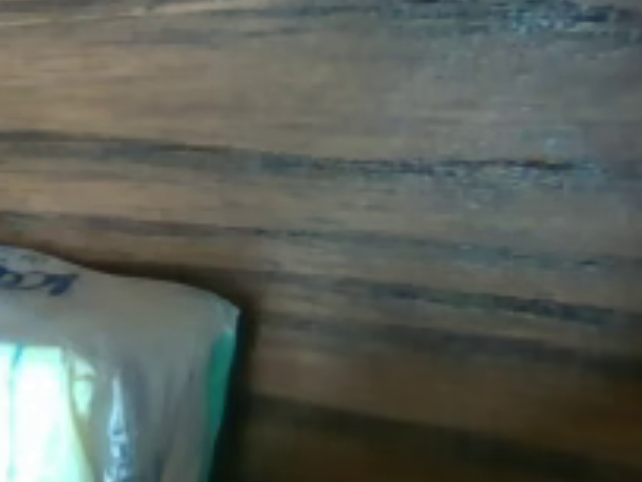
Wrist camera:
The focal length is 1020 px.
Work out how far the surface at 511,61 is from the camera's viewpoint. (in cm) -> Approx. 8.1 cm.
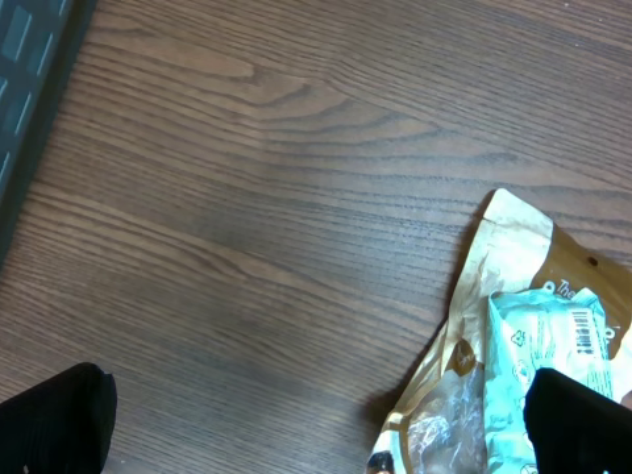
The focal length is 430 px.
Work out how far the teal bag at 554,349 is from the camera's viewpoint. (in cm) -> Approx. 23.9 cm.
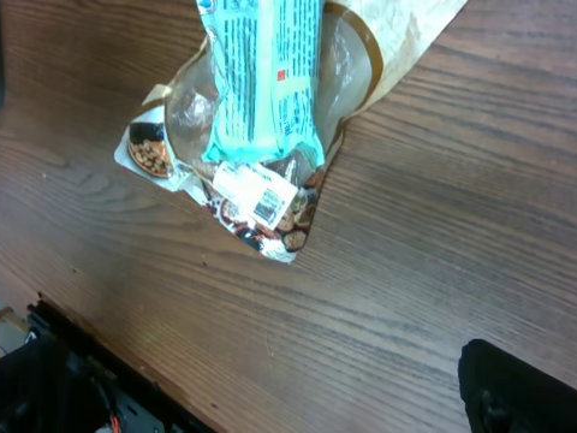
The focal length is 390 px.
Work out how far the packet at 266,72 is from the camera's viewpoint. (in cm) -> Approx. 19.2 cm.
